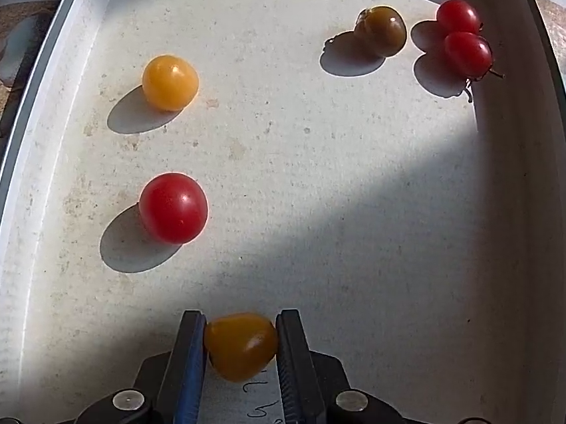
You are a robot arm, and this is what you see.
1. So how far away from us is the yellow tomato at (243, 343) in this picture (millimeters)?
111 mm
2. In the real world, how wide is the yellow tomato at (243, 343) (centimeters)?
2.0 cm
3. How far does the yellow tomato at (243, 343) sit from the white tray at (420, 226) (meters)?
0.083 m
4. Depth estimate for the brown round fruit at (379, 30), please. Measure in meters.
0.148 m
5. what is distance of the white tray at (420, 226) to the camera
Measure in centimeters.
14.7 cm
